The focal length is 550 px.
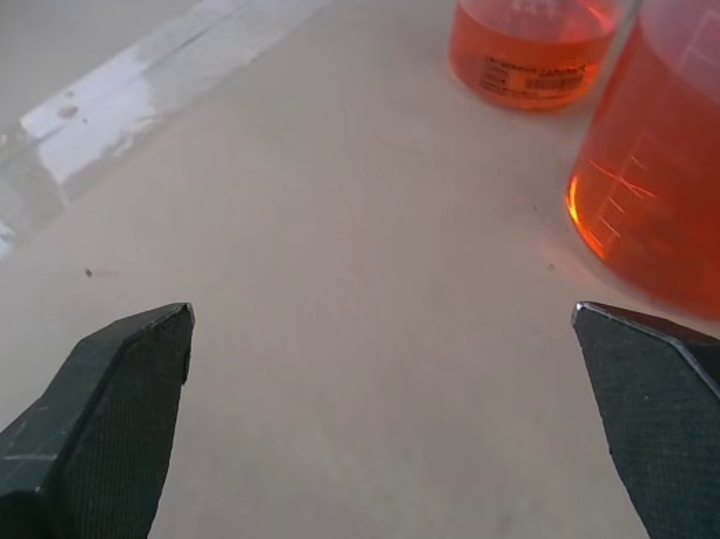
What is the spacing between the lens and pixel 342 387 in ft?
0.527

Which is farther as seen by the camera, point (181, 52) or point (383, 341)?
point (181, 52)

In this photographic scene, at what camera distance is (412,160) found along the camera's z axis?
0.219m

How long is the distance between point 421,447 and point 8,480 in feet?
0.375

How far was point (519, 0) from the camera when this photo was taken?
0.691 feet

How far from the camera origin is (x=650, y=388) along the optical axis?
7.8cm

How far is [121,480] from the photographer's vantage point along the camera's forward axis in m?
0.066

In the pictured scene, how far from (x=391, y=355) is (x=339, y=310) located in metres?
0.023

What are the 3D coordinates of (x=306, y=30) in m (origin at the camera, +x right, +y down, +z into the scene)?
(-0.026, -0.117, 0.268)

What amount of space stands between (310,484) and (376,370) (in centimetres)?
3.9

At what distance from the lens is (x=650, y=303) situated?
0.184 m

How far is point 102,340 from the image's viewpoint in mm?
75

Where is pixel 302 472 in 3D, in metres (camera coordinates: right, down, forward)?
(-0.016, 0.055, 0.145)

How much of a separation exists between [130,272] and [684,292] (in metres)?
0.184

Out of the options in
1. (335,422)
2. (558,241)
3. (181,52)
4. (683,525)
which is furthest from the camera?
(181,52)

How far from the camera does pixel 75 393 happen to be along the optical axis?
63 mm

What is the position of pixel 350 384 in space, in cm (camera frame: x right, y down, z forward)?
(-0.3, 3.4, 16.1)

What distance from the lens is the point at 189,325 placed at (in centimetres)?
9.9

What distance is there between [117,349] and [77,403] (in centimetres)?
1.0

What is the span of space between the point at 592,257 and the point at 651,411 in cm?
12.6

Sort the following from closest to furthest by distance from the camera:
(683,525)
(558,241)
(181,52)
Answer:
(683,525), (558,241), (181,52)

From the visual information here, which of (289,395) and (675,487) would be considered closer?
(675,487)

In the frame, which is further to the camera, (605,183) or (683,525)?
(605,183)
